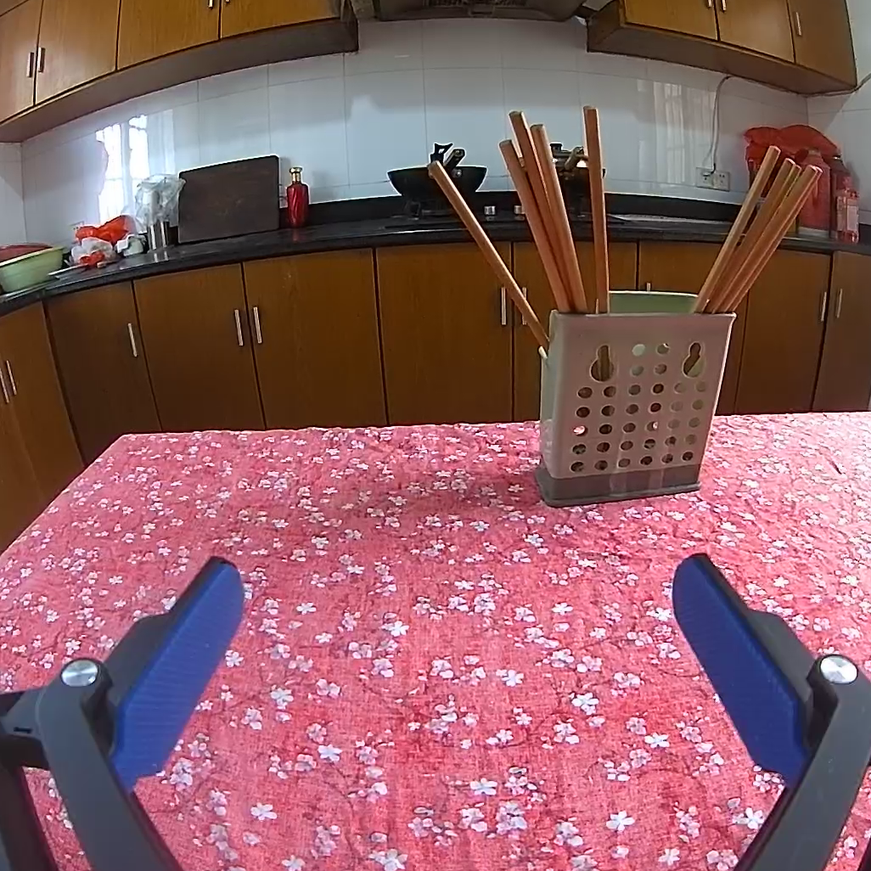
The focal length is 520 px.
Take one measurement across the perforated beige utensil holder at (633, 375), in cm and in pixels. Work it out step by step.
Actual span ≈ 15.5 cm
Opposite edges: (630, 498), (640, 292)
Span in the image = √((640 − 630)² + (498 − 292)²) = 206 px
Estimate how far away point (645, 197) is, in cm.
186.5
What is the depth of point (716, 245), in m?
1.408
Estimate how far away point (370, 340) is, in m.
1.452
